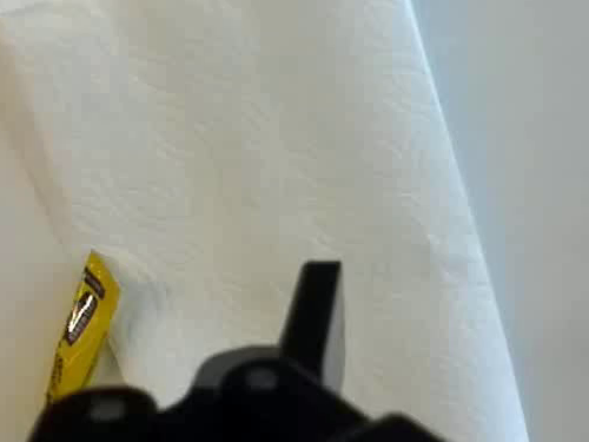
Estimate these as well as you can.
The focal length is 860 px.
Estimate the real-world distance between the spot at pixel <312, 288> and the spot at pixel <521, 387>.
[A] 6 centimetres [B] 28 centimetres [C] 13 centimetres [D] 59 centimetres
-> [B] 28 centimetres
Estimate the real-world distance between the spot at pixel <365, 136> and the spot at pixel <242, 129>.
[A] 11 centimetres [B] 5 centimetres [C] 8 centimetres
-> [B] 5 centimetres
Estimate the real-world distance between the spot at pixel <488, 15> and the spot at pixel <575, 130>.
[A] 9 centimetres [B] 6 centimetres [C] 12 centimetres
-> [B] 6 centimetres
